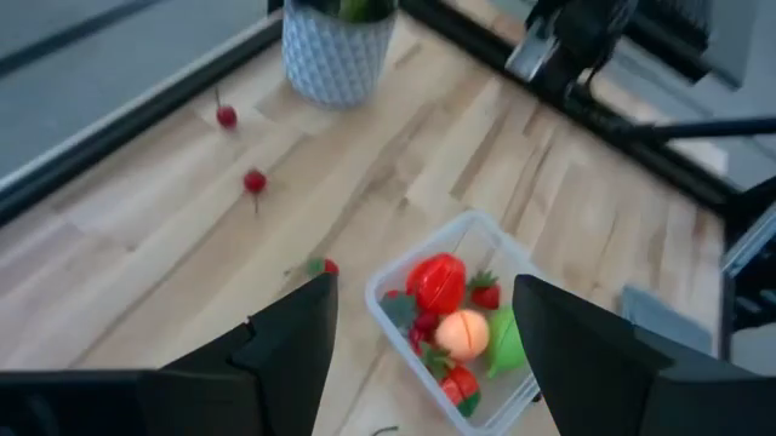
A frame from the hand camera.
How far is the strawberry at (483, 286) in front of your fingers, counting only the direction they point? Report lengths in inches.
Counting only the direction the gripper points, the strawberry at (483, 286) is ahead of the jaw tips by 10.9 in.

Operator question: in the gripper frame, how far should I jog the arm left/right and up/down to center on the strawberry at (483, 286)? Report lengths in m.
To line the gripper up with the strawberry at (483, 286) in its own frame, it should move 0.088 m to the right and 0.155 m down.

